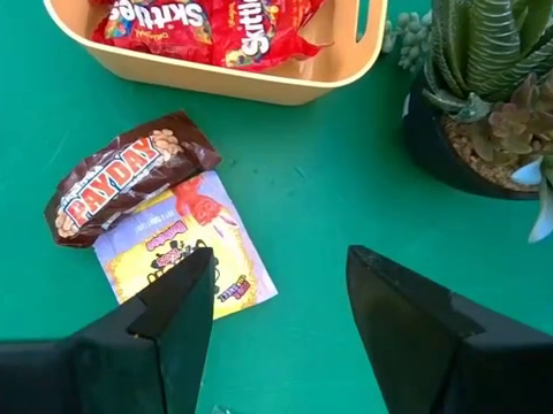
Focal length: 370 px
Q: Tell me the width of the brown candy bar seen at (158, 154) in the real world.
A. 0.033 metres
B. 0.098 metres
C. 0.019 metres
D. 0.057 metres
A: A
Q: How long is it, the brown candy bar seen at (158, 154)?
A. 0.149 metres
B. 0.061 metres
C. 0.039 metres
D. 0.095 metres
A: D
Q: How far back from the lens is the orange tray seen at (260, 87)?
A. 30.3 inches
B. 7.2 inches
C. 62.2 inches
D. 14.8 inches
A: B
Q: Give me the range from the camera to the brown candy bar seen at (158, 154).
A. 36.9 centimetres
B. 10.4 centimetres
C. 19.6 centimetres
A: C
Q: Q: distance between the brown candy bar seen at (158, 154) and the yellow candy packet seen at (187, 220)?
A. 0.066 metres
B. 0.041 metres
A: B
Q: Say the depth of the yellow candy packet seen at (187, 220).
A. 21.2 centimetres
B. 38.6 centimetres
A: A
